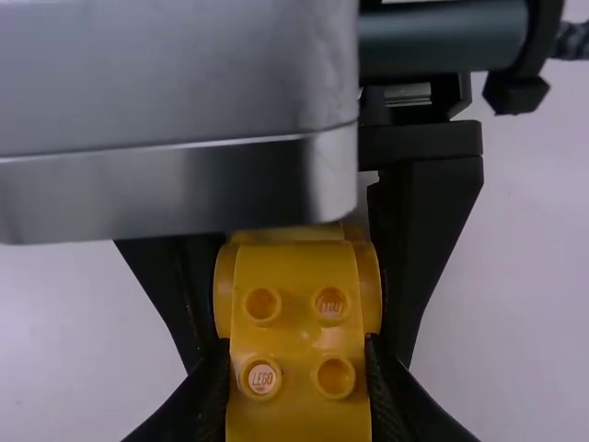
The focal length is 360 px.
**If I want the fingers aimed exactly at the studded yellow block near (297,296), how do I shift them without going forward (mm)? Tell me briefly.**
I'd say 0 mm left and 18 mm up.

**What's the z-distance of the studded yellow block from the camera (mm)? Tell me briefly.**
Around 89 mm.

